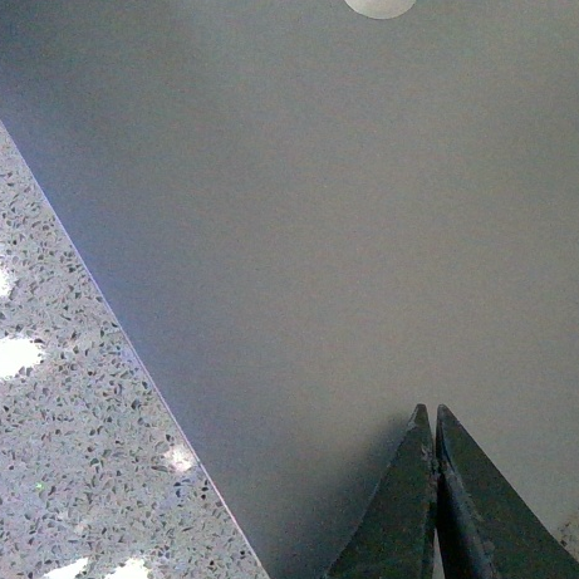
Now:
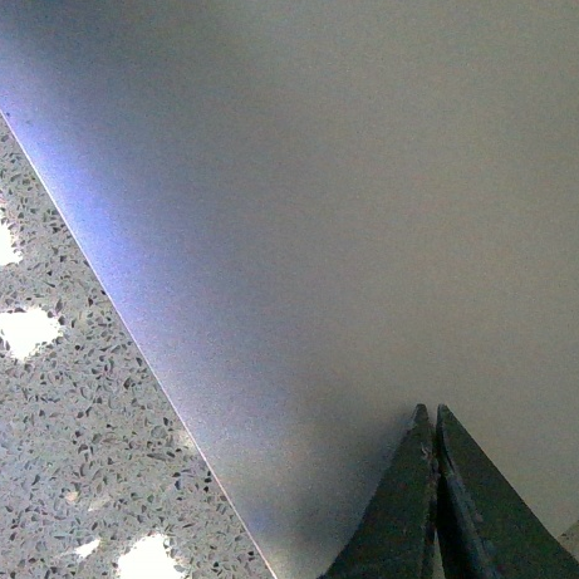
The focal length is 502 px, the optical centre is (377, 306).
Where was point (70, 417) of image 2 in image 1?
[84, 435]
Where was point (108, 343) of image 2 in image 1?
[117, 369]
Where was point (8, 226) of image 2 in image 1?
[27, 266]
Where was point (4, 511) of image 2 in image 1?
[23, 519]
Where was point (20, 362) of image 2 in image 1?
[39, 386]
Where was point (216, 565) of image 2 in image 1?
[212, 564]
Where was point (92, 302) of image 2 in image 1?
[103, 333]
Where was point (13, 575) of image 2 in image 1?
[30, 576]
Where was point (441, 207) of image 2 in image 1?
[403, 256]
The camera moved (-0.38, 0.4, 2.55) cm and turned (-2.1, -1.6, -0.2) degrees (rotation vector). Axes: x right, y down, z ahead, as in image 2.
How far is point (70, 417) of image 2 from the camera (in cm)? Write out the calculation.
Same point in image 1: (84, 435)
Lens distortion: small
Without the rotation = (84, 435) rotated by (2.1, 1.6, 0.2) degrees = (104, 413)
Shift in x = 104 - 70 = 34 px
Pixels from centre = 104 - 377 = -273 px
Depth = (focal length * move right - pixels from centre * move ahead) / shift = (502 * (-0.38) - (-273) * 2.55) / 34 = (-190.76 - (-696.15)) / 34 = 505.39 / 34 = 14.9 cm
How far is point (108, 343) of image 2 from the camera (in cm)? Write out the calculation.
Same point in image 1: (117, 369)
Lens distortion: small
Without the rotation = (117, 369) rotated by (2.1, 1.6, 0.2) degrees = (135, 349)
Shift in x = 135 - 108 = 27 px
Pixels from centre = 135 - 377 = -242 px
Depth = (focal length * move right - pixels from centre * move ahead) / shift = (502 * (-0.38) - (-242) * 2.55) / 27 = (-190.76 - (-617.1)) / 27 = 426.34 / 27 = 15.8 cm
